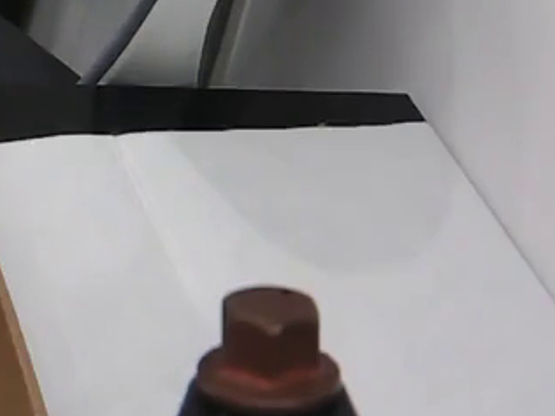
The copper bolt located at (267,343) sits 4.0 inches from the camera.
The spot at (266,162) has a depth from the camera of 21.1 inches.
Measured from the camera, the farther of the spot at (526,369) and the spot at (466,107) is the spot at (466,107).
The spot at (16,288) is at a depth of 15.6 inches.
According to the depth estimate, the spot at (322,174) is 21.7 inches from the camera.
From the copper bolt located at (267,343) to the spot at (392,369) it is 14.4 inches.
